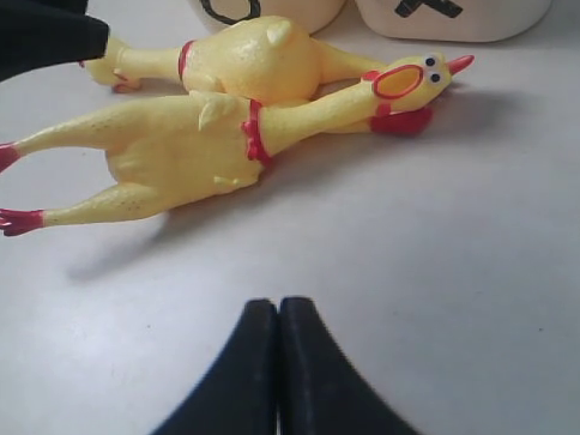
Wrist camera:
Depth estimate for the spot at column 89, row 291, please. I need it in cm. around 47 centimeters
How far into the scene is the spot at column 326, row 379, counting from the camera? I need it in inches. around 3 inches
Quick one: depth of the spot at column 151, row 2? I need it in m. around 0.69 meters
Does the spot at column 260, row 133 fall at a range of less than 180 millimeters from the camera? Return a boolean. false
